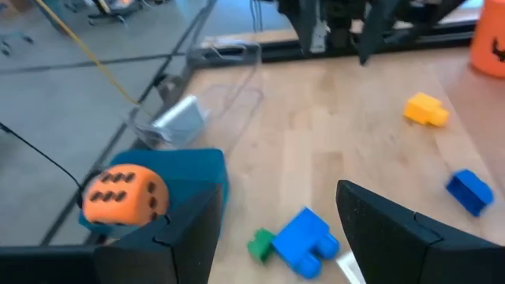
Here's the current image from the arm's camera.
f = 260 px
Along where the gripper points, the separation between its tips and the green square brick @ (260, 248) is 14.2 cm.
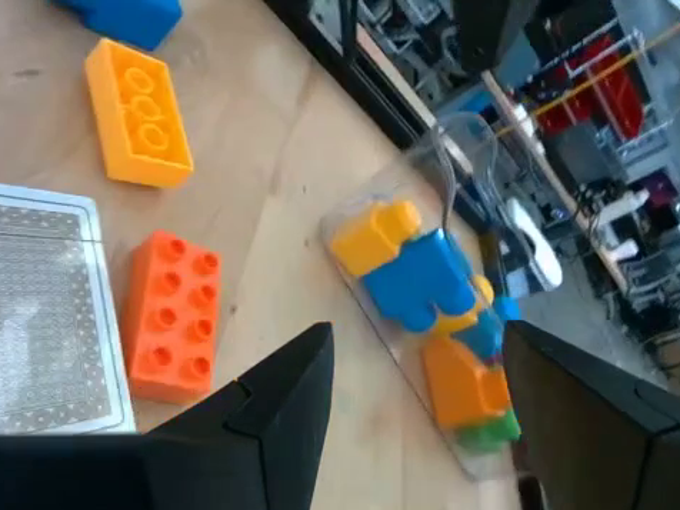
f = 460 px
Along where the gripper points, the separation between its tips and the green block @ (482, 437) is 17.0 cm.
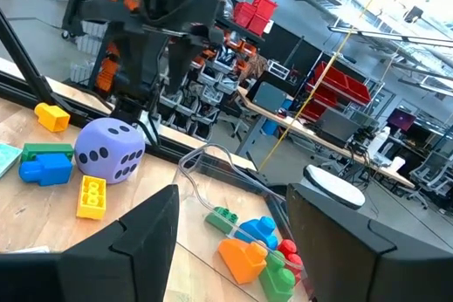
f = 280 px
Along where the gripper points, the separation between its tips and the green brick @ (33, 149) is 26.1 cm.
